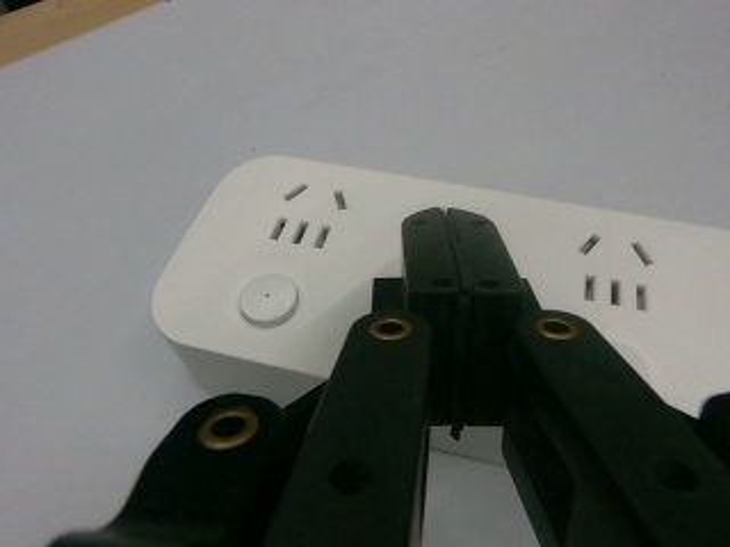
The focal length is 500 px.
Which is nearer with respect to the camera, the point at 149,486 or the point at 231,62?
the point at 149,486

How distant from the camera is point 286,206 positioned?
14.6 cm

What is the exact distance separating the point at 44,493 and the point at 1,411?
3.1 centimetres

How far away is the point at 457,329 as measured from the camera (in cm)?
8.1

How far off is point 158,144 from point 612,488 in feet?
0.70

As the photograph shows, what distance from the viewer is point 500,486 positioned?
124mm

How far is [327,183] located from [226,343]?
0.06m

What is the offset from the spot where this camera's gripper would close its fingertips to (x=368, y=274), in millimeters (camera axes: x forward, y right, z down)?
(20, -19, -2)

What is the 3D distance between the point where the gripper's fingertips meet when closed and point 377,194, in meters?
0.05

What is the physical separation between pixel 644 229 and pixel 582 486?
9.9 centimetres

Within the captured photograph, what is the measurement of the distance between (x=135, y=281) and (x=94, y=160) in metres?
0.07

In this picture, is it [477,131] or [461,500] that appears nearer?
[461,500]

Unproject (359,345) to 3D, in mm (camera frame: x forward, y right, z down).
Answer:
(72, -1, 10)

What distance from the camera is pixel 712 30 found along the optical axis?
237 millimetres

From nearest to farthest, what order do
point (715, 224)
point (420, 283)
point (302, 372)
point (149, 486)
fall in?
point (149, 486) < point (420, 283) < point (302, 372) < point (715, 224)

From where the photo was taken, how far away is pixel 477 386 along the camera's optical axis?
84mm

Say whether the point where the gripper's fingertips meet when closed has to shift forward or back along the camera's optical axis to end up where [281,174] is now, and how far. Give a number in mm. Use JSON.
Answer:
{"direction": "forward", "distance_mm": 43}

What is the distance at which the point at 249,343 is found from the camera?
4.78 inches

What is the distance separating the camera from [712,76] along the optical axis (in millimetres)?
215

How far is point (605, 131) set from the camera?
0.652ft

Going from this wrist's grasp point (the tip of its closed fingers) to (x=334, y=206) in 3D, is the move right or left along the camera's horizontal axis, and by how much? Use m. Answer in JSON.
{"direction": "left", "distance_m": 0.029}

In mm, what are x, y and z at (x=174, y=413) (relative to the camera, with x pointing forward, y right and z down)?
(145, -53, 40)

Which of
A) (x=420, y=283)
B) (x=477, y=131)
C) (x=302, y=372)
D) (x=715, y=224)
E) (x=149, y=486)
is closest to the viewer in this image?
(x=149, y=486)

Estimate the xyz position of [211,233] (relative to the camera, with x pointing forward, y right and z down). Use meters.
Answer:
(0.142, -0.042, -0.011)

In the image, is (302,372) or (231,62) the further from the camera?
(231,62)

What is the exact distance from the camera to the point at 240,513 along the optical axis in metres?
0.05

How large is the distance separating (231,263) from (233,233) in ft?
0.03
